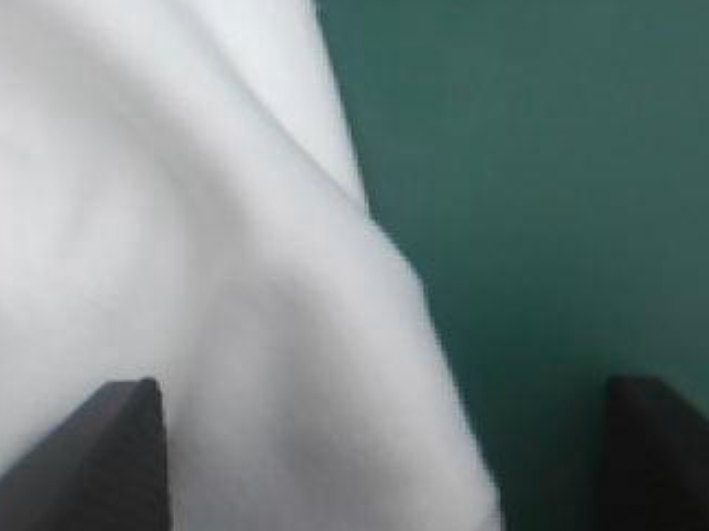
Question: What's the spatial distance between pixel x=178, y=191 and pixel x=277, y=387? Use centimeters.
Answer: 3

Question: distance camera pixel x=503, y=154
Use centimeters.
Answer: 14

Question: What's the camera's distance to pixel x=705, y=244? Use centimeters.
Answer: 13

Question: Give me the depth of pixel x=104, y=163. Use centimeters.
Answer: 14

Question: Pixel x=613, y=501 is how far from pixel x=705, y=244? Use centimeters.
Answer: 4

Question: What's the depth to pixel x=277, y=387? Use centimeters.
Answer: 13

